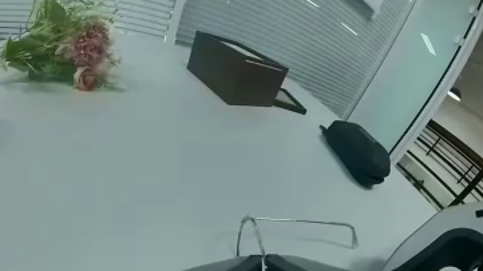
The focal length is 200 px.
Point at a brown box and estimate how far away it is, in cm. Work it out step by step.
Pixel: (234, 71)
Edges: (239, 104), (257, 52)
Apparent size = √((257 − 239)² + (104 − 52)²) = 55 px
Real size ≈ 10.1 cm
Depth = focal length × real size ÷ apparent size = 200 × 10.1 ÷ 55 = 36.7 cm
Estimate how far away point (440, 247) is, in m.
0.118
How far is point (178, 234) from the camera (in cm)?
13.7
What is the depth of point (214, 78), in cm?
38.7
